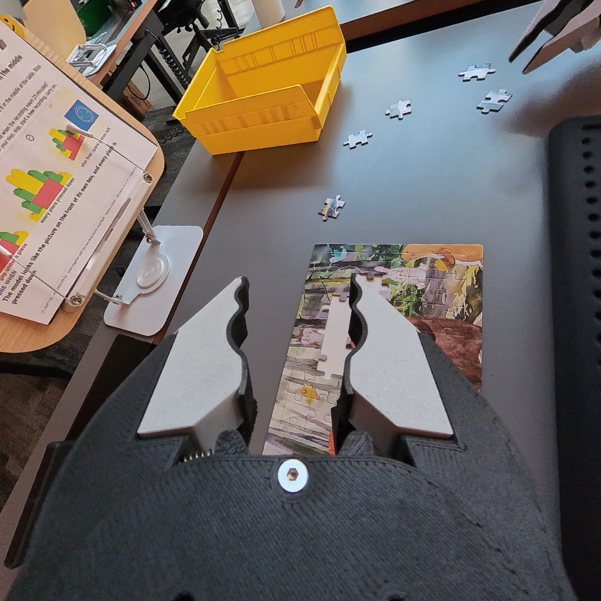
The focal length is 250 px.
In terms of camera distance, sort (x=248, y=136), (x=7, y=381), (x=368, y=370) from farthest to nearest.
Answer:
(x=7, y=381), (x=248, y=136), (x=368, y=370)

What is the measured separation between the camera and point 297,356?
33.0 centimetres

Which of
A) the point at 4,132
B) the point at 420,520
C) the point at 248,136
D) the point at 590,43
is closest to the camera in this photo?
the point at 420,520

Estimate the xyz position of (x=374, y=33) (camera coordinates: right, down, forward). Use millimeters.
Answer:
(168, -607, 574)

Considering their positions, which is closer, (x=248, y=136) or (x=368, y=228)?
(x=368, y=228)

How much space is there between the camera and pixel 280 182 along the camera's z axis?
0.469 metres

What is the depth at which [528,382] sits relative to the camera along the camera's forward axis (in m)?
0.242

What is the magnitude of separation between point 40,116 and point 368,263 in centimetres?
43.2

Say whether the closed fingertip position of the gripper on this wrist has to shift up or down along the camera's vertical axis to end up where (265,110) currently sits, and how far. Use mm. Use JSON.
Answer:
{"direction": "up", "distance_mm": 315}

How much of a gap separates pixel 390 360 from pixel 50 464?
0.477 m

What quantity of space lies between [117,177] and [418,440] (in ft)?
1.451

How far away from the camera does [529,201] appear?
0.305 m

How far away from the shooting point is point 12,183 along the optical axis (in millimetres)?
279

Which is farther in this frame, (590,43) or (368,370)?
(590,43)

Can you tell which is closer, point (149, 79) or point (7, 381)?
point (7, 381)

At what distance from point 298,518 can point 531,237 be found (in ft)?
1.238

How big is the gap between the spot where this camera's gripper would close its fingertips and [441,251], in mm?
248

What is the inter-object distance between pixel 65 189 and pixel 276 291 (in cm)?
29.0

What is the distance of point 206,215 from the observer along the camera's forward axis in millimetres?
508

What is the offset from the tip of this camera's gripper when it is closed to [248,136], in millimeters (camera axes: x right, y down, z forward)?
(-104, -312, 348)

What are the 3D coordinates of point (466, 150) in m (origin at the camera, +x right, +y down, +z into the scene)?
(0.238, -0.215, 0.361)

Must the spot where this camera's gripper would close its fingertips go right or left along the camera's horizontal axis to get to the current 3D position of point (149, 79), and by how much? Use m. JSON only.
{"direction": "left", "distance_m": 1.619}

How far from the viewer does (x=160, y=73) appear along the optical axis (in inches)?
75.60

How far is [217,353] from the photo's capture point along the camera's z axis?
0.275 feet

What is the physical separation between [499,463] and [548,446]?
0.843ft

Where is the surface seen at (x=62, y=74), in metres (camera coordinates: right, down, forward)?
(-0.288, -0.274, 0.305)

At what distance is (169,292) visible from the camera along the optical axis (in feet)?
1.495
